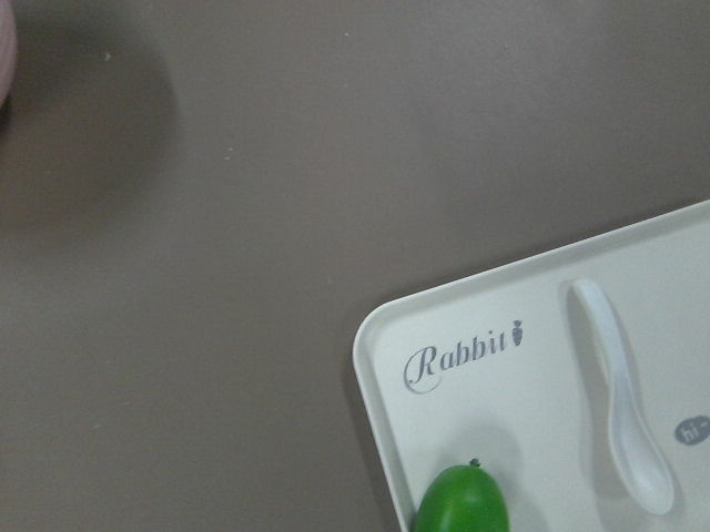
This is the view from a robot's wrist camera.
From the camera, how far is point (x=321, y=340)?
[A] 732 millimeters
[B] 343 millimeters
B
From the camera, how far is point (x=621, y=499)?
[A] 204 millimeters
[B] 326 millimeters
B
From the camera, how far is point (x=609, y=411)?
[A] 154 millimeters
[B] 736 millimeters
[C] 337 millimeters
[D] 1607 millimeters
C
